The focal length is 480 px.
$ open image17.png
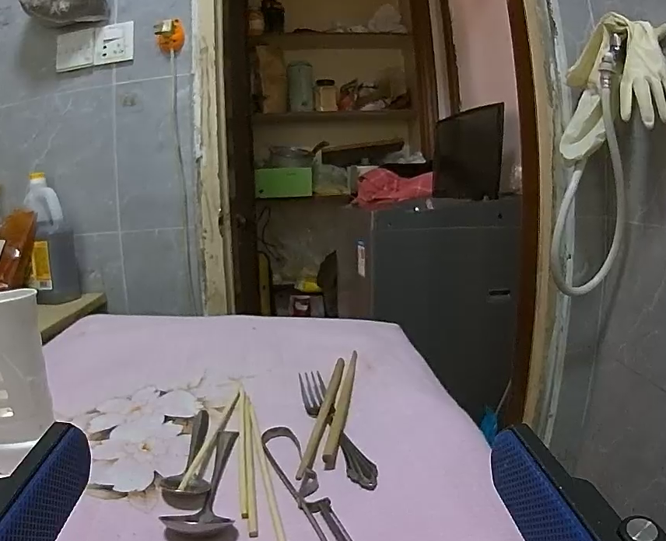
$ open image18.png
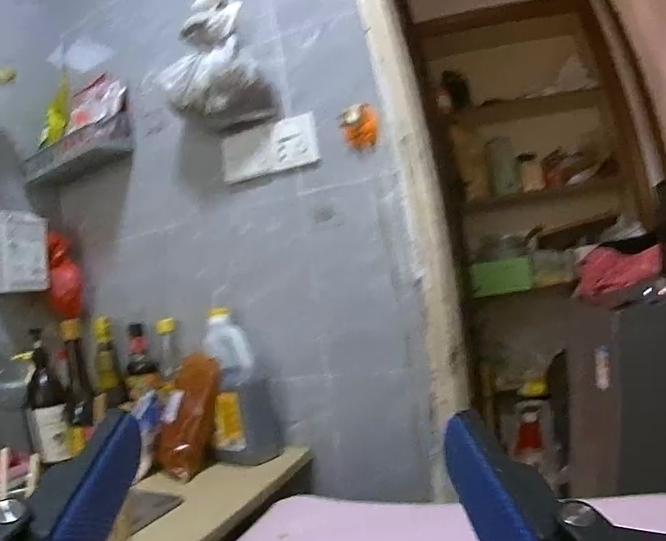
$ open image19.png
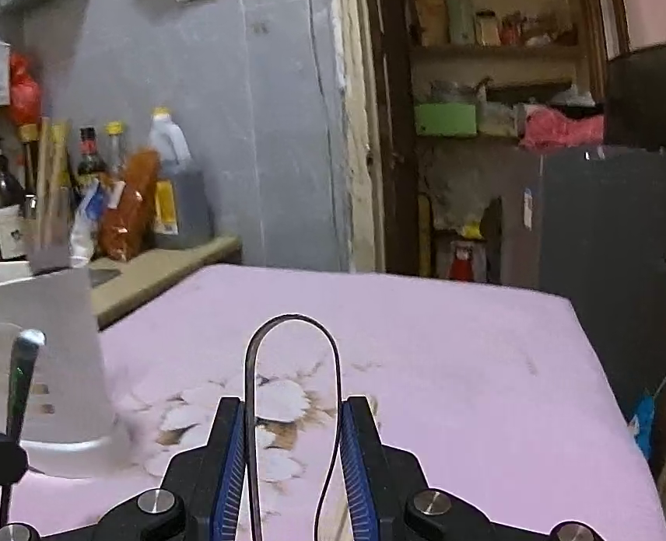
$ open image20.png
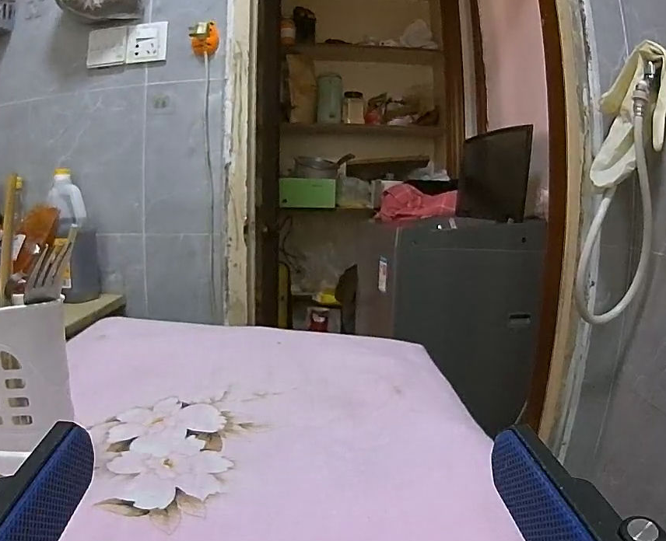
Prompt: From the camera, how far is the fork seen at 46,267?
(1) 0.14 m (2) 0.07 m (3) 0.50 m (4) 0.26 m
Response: 4

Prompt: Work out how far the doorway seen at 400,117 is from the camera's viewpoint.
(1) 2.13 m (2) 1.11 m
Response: 1

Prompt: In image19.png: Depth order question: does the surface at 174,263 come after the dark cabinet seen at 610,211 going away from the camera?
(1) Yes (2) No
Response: 2

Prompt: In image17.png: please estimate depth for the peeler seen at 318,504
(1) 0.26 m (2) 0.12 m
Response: 1

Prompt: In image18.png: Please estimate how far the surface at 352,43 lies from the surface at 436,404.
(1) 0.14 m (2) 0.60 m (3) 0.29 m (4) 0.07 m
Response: 2

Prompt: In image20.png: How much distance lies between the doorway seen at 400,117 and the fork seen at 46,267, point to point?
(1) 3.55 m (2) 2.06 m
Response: 2

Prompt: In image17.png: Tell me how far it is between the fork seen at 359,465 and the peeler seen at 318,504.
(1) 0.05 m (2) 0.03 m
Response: 1

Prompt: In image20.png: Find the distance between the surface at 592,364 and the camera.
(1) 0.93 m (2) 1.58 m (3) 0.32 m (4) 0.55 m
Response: 1

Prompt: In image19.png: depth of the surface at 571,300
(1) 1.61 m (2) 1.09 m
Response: 2

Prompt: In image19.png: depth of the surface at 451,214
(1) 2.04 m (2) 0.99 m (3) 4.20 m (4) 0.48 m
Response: 1

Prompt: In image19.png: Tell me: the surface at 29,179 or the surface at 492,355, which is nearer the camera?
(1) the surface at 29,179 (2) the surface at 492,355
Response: 2

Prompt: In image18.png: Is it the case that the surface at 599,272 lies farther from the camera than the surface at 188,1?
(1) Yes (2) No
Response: 1

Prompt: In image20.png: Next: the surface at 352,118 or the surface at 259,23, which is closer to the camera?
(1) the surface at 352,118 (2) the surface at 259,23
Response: 2

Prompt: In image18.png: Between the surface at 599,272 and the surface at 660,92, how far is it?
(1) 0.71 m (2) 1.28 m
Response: 1

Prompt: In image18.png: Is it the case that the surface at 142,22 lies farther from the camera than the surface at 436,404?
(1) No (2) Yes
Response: 2

